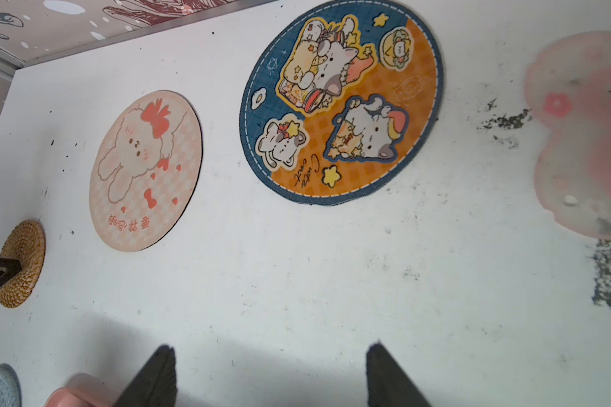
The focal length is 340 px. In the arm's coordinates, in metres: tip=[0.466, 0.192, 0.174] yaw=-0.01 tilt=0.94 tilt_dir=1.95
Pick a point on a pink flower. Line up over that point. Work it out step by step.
Pink flower: pixel (559, 105)
Where the gripper would land: (379, 335)
Error right in the image ≈ 0.126 m
Error up in the image ≈ 0.126 m
Image right, in the arm's axes = (cos(yaw), sin(yaw)) = (cos(-0.01), sin(-0.01)) = (1.000, -0.010)
Image up, in the arm's axes = (-sin(yaw), cos(yaw)) = (0.010, 1.000)
Move = error right × image right + error up × image up = 0.126 × (1.000, -0.010) + 0.126 × (0.010, 1.000) = (0.127, 0.125) m
New position = tip + move = (0.466, 0.192) + (0.127, 0.125) = (0.593, 0.317) m
Distance to move = √(0.127² + 0.125²) = 0.178 m
Lined up already (within 0.02 m)? 0.178 ≥ 0.02, so no
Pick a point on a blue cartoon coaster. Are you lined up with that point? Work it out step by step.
Blue cartoon coaster: pixel (346, 83)
Where the gripper would land: (379, 335)
Error right in the image ≈ -0.006 m
Error up in the image ≈ 0.185 m
Image right, in the arm's axes = (cos(yaw), sin(yaw)) = (cos(-0.01), sin(-0.01)) = (1.000, -0.010)
Image up, in the arm's axes = (-sin(yaw), cos(yaw)) = (0.010, 1.000)
Move = error right × image right + error up × image up = -0.006 × (1.000, -0.010) + 0.185 × (0.010, 1.000) = (-0.004, 0.185) m
New position = tip + move = (0.466, 0.192) + (-0.004, 0.185) = (0.462, 0.377) m
Distance to move = √((-0.004)² + 0.185²) = 0.185 m
Lined up (within 0.02 m)? 0.185 ≥ 0.02, so no
